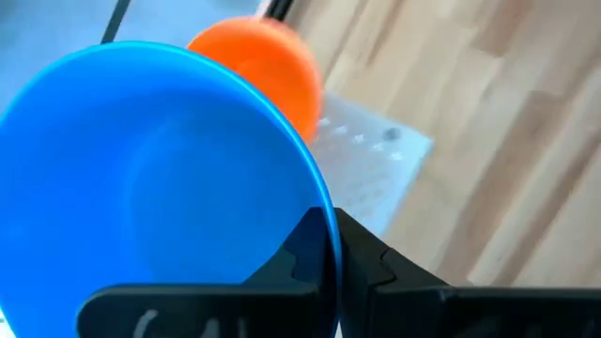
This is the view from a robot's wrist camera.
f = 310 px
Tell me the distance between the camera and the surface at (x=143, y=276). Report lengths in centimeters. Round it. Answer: approximately 15 centimetres
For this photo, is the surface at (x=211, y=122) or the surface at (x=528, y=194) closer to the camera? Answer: the surface at (x=211, y=122)
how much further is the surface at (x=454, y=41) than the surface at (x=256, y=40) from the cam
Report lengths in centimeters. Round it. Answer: approximately 15 centimetres
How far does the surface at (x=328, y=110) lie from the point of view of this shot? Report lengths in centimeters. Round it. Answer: approximately 25 centimetres
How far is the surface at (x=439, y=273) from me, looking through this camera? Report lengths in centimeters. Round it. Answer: approximately 37 centimetres
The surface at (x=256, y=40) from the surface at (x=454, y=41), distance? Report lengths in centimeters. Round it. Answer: approximately 27 centimetres
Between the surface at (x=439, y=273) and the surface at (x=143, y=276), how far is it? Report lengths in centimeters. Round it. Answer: approximately 34 centimetres
